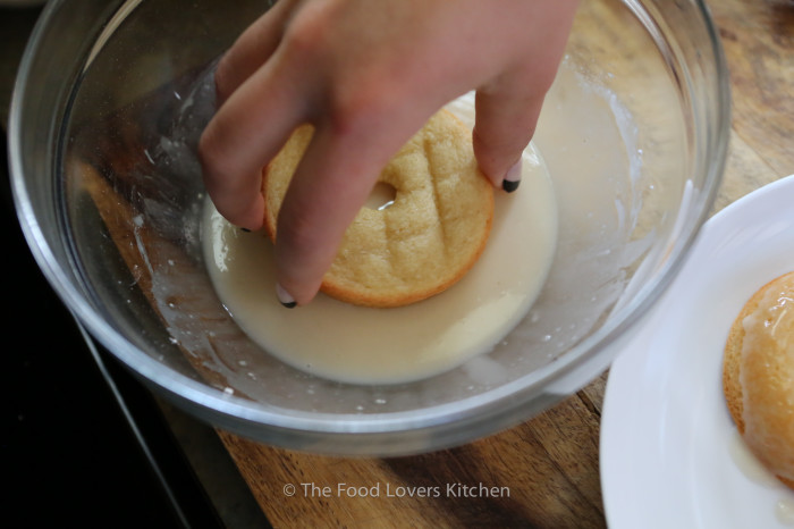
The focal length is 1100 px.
From where this photo was taken, how far away is the round golden cookie at (x=407, y=224) (mm)?
Answer:
The round golden cookie at (x=407, y=224) sits about 375 millimeters away.
From the image, estimate how long the round golden cookie at (x=407, y=224) really is. Answer in mm.
Answer:
Probably 76 millimeters.
